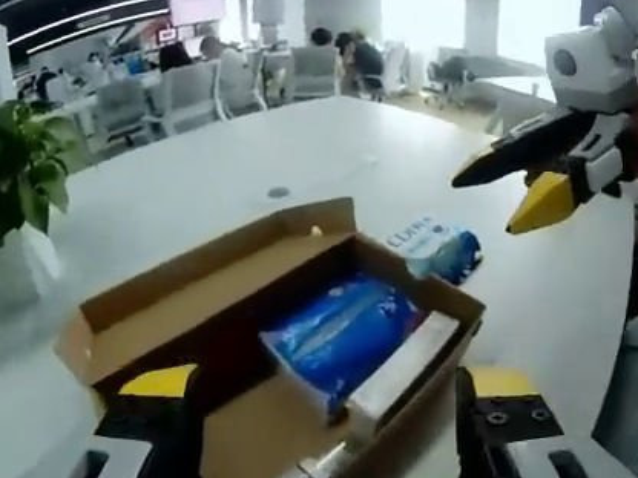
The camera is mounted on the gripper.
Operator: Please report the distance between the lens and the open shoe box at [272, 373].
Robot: 11.7 inches.
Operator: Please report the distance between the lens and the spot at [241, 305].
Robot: 10.4 inches.
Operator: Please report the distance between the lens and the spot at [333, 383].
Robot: 9.5 inches.
